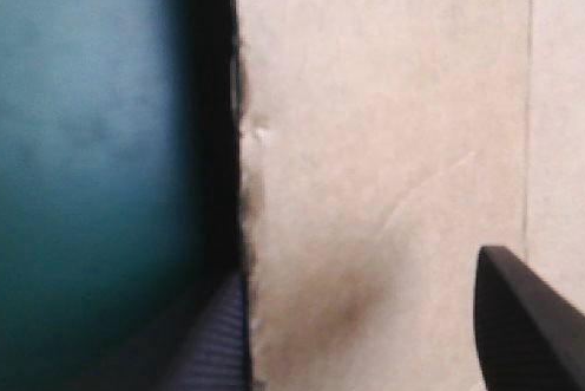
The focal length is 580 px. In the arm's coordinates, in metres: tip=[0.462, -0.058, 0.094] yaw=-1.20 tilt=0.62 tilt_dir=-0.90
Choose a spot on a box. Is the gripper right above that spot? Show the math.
Box: at (388, 62)
Spot straight below the gripper: (343, 277)
Offset right in the image ≈ 0.013 m
Offset up in the image ≈ 0.047 m
Image right, in the arm's axes = (cos(yaw), sin(yaw)) = (cos(-1.20), sin(-1.20)) = (0.362, -0.932)
Image up, in the arm's axes = (-sin(yaw), cos(yaw)) = (0.932, 0.362)
Move = offset right × image right + offset up × image up = 0.013 × (0.362, -0.932) + 0.047 × (0.932, 0.362) = (0.049, 0.005) m
Goal = tip + move = (0.462, -0.058) + (0.049, 0.005) = (0.511, -0.053) m
Length of the move = √(0.049² + 0.005²) = 0.049 m
Lined up (within 0.02 m)? 0.049 ≥ 0.02, so no
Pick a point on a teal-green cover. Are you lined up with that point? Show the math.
Teal-green cover: at (93, 119)
Spot straight below the gripper: (343, 277)
Offset right in the image ≈ -0.046 m
Offset up in the image ≈ 0.041 m
Image right, in the arm's axes = (cos(yaw), sin(yaw)) = (cos(-1.20), sin(-1.20)) = (0.362, -0.932)
Image up, in the arm's axes = (-sin(yaw), cos(yaw)) = (0.932, 0.362)
Move = offset right × image right + offset up × image up = -0.046 × (0.362, -0.932) + 0.041 × (0.932, 0.362) = (0.022, 0.058) m
Goal = tip + move = (0.462, -0.058) + (0.022, 0.058) = (0.484, 0.000) m
Length of the move = √(0.022² + 0.058²) = 0.062 m
Lined up (within 0.02 m)? 0.062 ≥ 0.02, so no
